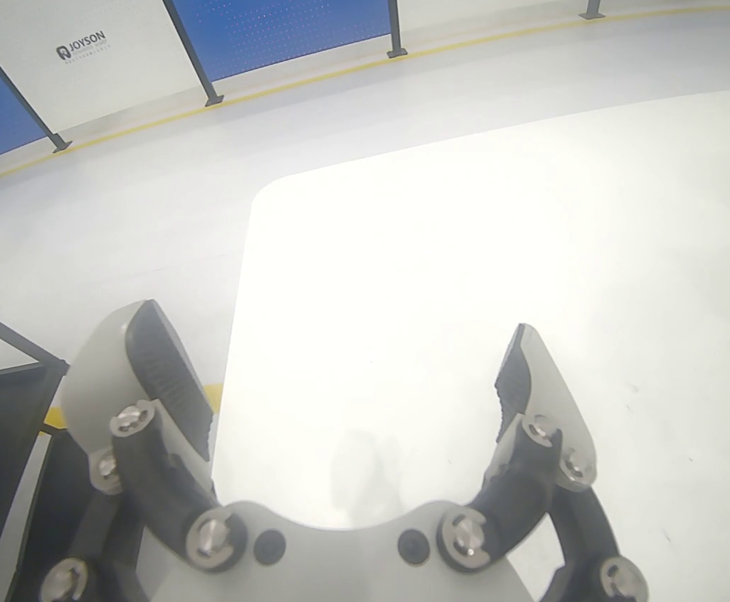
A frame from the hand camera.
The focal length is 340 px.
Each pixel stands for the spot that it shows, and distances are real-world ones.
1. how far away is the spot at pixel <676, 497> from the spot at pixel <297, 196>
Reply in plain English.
distance from the spot at pixel <297, 196> to the spot at pixel <676, 497> is roughly 43.4 cm
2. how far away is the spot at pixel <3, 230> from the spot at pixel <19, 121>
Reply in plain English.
distance from the spot at pixel <19, 121> to the spot at pixel <3, 230> is roughly 117.0 cm
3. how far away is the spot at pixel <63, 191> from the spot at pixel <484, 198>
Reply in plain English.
distance from the spot at pixel <484, 198> to the spot at pixel <63, 191> is roughly 313.2 cm
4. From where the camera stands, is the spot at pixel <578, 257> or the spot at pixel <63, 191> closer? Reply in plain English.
Looking at the spot at pixel <578, 257> and the spot at pixel <63, 191>, what sits nearer the lens is the spot at pixel <578, 257>.
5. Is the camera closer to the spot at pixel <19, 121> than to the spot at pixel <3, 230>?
No
